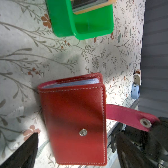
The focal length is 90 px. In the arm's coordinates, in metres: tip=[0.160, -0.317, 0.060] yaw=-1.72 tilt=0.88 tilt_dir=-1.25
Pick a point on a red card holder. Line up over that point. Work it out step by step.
Red card holder: pixel (73, 116)
Where the gripper would land: (63, 131)
Offset right in the image ≈ 0.005 m
Offset up in the image ≈ 0.018 m
Image right, in the arm's axes = (cos(yaw), sin(yaw)) = (cos(-1.72), sin(-1.72)) = (-0.149, -0.989)
Image up, in the arm's axes = (-sin(yaw), cos(yaw)) = (0.989, -0.149)
Move = offset right * image right + offset up * image up = 0.005 * (-0.149, -0.989) + 0.018 * (0.989, -0.149) = (0.017, -0.008) m
Goal = tip + move = (0.160, -0.317) + (0.017, -0.008) = (0.177, -0.325) m
Length of the move = sqrt(0.017^2 + (-0.008)^2) = 0.019 m
Already lined up (within 0.02 m)? 0.019 < 0.02, so yes
